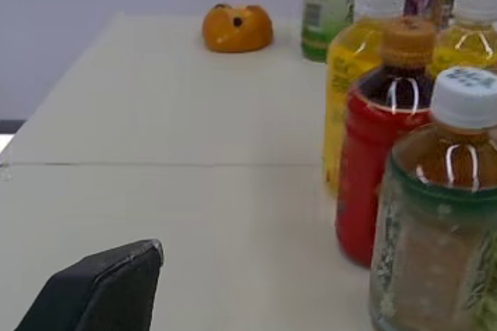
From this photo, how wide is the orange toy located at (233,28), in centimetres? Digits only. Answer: 5.2
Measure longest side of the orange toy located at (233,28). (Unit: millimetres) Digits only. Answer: 82
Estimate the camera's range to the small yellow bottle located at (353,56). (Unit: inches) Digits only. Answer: 13.8
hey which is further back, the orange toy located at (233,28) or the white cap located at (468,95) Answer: orange toy
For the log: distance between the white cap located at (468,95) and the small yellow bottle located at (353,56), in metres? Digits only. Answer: 0.141
